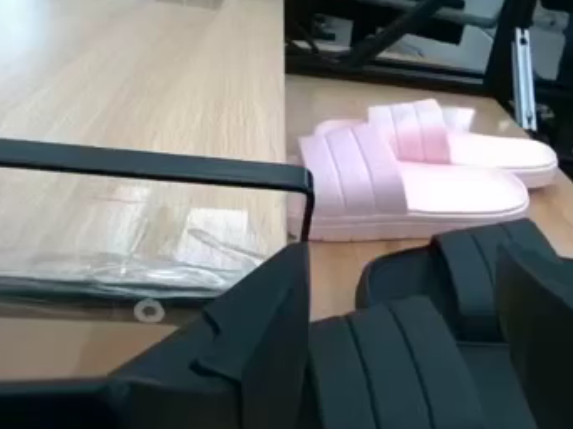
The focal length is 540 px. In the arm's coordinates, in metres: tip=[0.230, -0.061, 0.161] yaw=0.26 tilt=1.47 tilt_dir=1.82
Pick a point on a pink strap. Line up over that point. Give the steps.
Pink strap: pixel (351, 160)
Where the gripper would land: (370, 379)
Error right in the picture: about 0.008 m (measured parallel to the ground, though from here the point appears left of the landing spot)
Error up in the picture: about 0.297 m
Picture right, in the arm's axes = (cos(yaw), sin(yaw)) = (cos(0.26), sin(0.26)) = (0.966, 0.257)
Picture up, in the arm's axes = (-sin(yaw), cos(yaw)) = (-0.257, 0.966)
Move = error right * picture right + error up * picture up = 0.008 * (0.966, 0.257) + 0.297 * (-0.257, 0.966) = (-0.069, 0.289) m
Goal = tip + move = (0.230, -0.061) + (-0.069, 0.289) = (0.161, 0.228) m
Distance to move = sqrt((-0.069)^2 + 0.289^2) = 0.297 m
Already lined up (within 0.02 m)? 0.297 >= 0.02, so no
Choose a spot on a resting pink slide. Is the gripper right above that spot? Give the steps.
Resting pink slide: pixel (387, 200)
Where the gripper would land: (370, 379)
Error right in the picture: about 0.039 m
Error up in the picture: about 0.271 m
Picture right, in the arm's axes = (cos(yaw), sin(yaw)) = (cos(0.26), sin(0.26)) = (0.966, 0.257)
Picture up, in the arm's axes = (-sin(yaw), cos(yaw)) = (-0.257, 0.966)
Move = error right * picture right + error up * picture up = 0.039 * (0.966, 0.257) + 0.271 * (-0.257, 0.966) = (-0.032, 0.272) m
Goal = tip + move = (0.230, -0.061) + (-0.032, 0.272) = (0.198, 0.211) m
Distance to move = sqrt((-0.032)^2 + 0.272^2) = 0.274 m
Lined up (within 0.02 m)? 0.274 >= 0.02, so no
